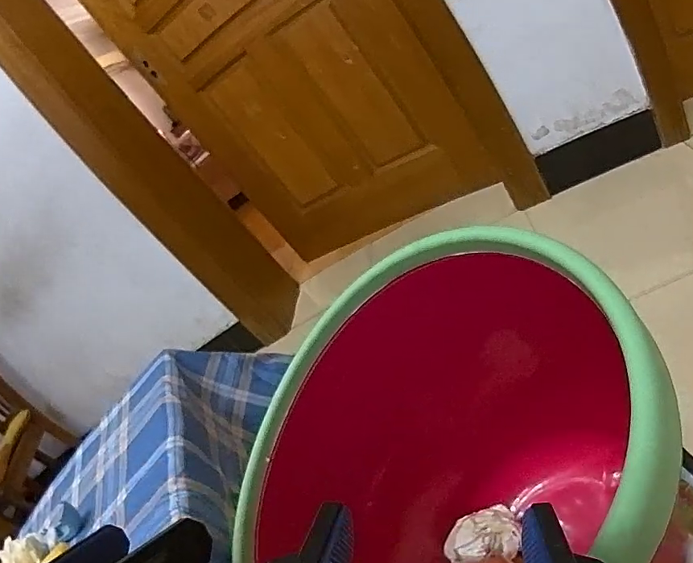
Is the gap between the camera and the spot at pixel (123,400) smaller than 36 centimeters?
No.
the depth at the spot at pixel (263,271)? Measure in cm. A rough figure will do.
Approximately 165 centimeters.
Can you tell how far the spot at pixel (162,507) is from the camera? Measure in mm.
Approximately 271 millimeters.
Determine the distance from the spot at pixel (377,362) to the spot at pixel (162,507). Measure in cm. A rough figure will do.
Approximately 17 centimeters.
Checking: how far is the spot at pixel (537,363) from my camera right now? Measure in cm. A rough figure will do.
Approximately 31 centimeters.
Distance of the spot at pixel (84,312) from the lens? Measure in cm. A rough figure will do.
Approximately 159 centimeters.
